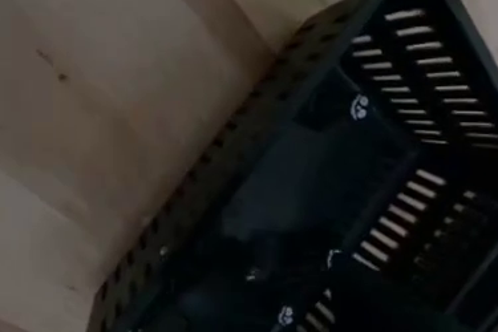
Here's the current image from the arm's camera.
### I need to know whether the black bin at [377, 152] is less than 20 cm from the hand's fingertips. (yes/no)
Yes.

